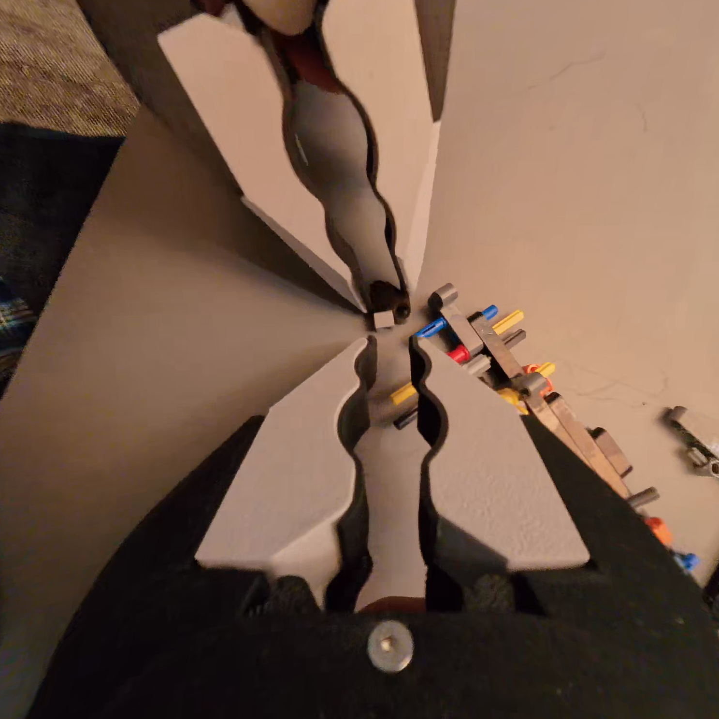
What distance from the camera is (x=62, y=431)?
0.161m

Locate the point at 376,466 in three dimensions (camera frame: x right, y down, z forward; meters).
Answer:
(0.008, 0.045, 0.161)

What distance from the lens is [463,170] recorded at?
0.618 ft

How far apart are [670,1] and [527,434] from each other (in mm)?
287

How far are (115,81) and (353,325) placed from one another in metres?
1.161

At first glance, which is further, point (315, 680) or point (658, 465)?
point (658, 465)

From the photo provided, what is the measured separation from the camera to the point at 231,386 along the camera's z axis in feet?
0.545

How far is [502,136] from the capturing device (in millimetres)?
192

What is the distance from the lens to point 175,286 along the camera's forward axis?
0.570 feet

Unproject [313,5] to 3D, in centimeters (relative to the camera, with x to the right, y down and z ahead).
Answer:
(-1.2, -10.2, 11.9)

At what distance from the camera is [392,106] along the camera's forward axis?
0.117 meters

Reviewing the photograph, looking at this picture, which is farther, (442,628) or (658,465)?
(658,465)

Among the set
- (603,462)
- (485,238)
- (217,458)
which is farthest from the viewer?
(485,238)

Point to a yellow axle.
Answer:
[403, 393]

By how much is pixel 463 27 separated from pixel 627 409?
208mm

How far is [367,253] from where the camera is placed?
0.586 feet

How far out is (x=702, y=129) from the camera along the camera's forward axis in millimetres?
197

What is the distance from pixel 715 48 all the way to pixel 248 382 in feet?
1.011
